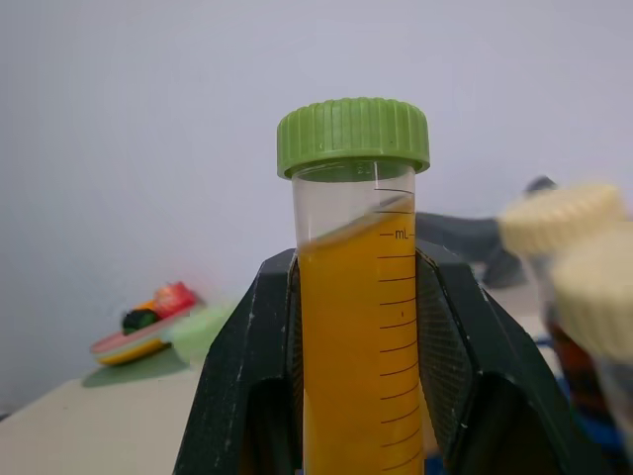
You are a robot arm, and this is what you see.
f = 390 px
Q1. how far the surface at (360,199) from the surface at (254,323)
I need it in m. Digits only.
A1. 0.032

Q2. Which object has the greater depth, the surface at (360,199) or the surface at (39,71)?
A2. surface at (39,71)

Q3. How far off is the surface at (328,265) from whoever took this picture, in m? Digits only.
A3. 0.083

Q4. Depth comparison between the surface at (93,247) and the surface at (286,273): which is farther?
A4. surface at (93,247)

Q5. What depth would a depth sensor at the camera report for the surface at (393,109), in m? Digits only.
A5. 0.078

